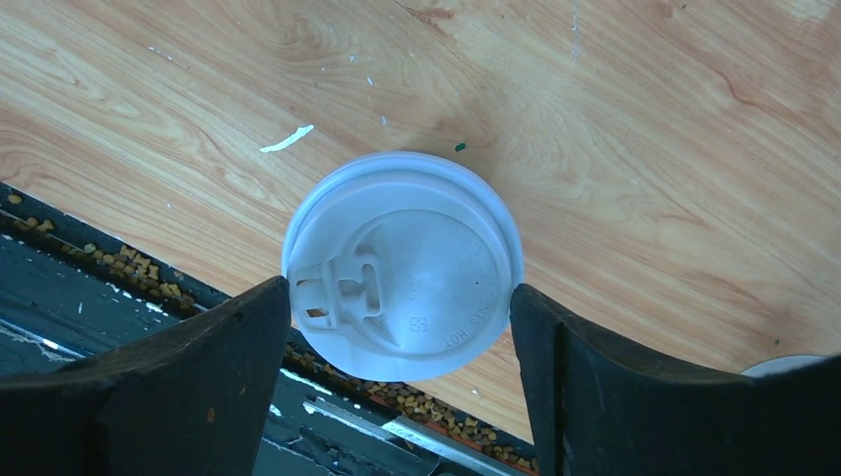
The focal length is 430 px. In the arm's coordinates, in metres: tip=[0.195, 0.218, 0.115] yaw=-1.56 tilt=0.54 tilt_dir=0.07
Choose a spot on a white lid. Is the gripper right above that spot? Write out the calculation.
White lid: at (401, 262)
Going straight down, the gripper lands at: (399, 287)
Error right in the image ≈ 0.001 m
Error up in the image ≈ 0.010 m
Image right, in the arm's axes = (cos(yaw), sin(yaw)) = (cos(-1.56), sin(-1.56)) = (0.011, -1.000)
Image up, in the arm's axes = (-sin(yaw), cos(yaw)) = (1.000, 0.011)
Move = error right × image right + error up × image up = 0.001 × (0.011, -1.000) + 0.010 × (1.000, 0.011) = (0.010, -0.001) m
Target = tip + move = (0.195, 0.218) + (0.010, -0.001) = (0.205, 0.217) m
Length of the move = √(0.010² + (-0.001)²) = 0.010 m
Lined up (within 0.02 m)? 0.010 < 0.02, so yes
